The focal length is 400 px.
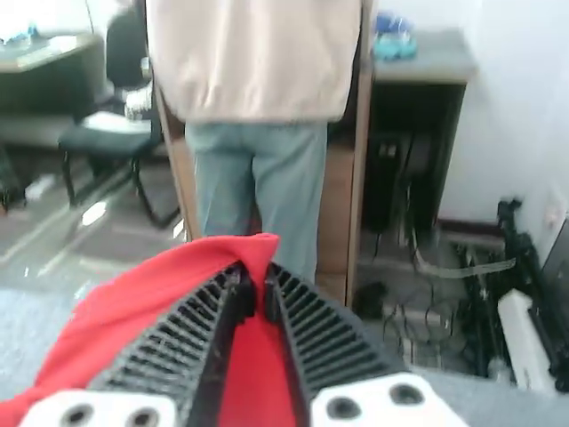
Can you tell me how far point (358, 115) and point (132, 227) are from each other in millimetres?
1319

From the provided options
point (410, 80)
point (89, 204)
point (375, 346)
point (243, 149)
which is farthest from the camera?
point (89, 204)

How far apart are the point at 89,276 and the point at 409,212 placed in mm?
1343

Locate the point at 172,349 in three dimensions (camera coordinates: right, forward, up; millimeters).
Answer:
(-24, 91, -31)

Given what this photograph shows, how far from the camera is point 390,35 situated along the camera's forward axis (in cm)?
140.6

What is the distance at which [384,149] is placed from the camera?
4.875 ft

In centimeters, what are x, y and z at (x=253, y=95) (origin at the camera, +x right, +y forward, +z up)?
(-4.7, 74.9, 21.0)

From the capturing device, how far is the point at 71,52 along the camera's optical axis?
1876 millimetres

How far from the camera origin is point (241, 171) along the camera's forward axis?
0.901m

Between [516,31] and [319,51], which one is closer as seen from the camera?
[319,51]

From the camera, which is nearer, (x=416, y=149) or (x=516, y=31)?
(x=516, y=31)

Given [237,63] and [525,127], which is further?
[525,127]

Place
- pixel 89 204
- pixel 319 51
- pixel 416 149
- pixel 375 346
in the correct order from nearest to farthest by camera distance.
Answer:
pixel 375 346 < pixel 319 51 < pixel 416 149 < pixel 89 204

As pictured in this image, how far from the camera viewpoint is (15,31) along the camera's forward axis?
204.1 cm

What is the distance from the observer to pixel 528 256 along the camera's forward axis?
122.1 centimetres

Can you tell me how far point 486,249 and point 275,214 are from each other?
3.388 ft

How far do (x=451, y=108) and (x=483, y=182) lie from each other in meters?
0.328

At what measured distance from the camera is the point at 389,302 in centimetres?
138.4

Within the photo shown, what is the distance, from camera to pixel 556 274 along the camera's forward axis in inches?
42.31

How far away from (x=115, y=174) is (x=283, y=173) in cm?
171.8

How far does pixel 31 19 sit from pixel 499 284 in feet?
7.815

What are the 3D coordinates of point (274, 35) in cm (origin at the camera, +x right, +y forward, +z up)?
(-0.8, 68.6, 29.4)

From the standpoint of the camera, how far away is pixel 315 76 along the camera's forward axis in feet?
2.387
